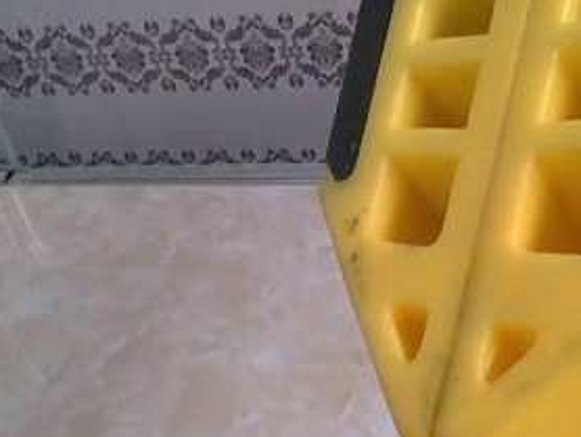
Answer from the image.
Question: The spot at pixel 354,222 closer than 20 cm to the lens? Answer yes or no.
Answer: yes

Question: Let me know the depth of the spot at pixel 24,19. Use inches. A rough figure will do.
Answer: 30 in

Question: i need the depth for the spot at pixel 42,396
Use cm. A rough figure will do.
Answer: 55 cm

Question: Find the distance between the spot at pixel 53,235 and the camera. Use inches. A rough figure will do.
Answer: 27 in

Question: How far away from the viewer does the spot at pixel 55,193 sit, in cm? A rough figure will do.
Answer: 74 cm

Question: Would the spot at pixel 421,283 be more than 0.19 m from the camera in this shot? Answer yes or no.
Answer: no

